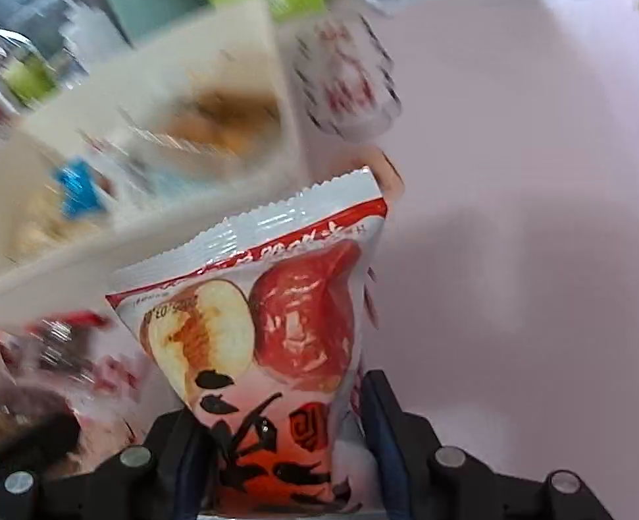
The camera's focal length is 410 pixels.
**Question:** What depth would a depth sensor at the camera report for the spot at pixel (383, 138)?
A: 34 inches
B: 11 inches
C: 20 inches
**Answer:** B

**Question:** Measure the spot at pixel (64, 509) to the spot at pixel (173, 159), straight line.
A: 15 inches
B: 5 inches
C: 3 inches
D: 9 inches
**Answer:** D

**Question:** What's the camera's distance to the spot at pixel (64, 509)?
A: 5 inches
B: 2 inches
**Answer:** B

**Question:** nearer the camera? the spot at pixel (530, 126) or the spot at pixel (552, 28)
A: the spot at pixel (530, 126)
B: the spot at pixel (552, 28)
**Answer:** A

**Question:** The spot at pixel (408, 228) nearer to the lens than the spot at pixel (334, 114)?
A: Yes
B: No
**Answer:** A

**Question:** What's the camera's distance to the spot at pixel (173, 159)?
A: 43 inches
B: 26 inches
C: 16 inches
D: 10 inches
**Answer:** D

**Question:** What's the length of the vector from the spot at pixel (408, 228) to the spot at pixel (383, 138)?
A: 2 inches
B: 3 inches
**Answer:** B

